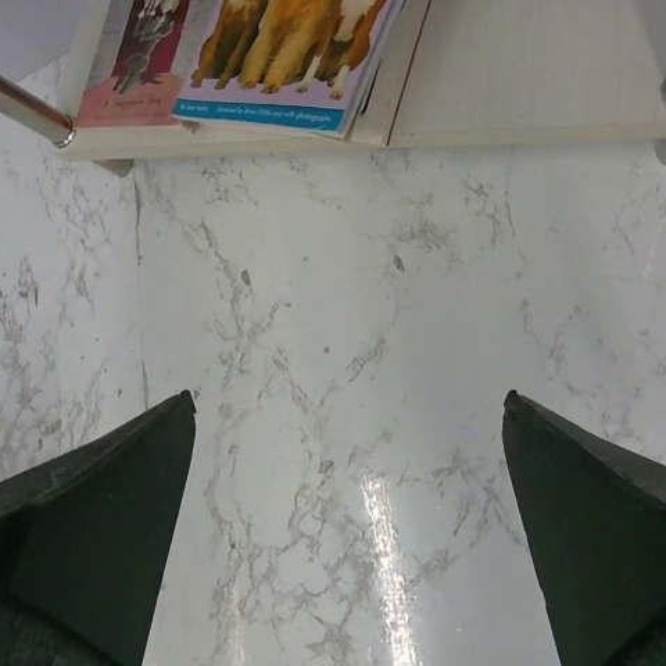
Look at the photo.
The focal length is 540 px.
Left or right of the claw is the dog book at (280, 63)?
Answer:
left
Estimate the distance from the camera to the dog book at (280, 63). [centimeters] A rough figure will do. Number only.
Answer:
32
